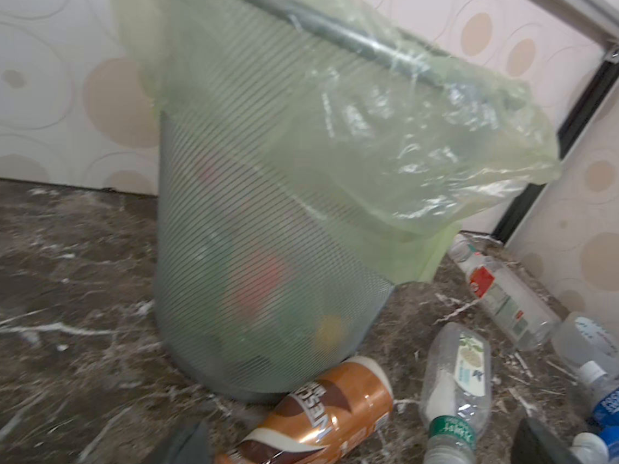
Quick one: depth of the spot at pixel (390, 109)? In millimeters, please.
154 millimeters
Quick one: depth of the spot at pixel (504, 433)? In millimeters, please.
371 millimeters
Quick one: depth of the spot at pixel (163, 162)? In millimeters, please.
269 millimeters
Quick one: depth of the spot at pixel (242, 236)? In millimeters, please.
237 millimeters
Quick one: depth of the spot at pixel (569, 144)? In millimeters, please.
693 millimeters
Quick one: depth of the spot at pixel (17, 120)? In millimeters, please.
460 millimeters
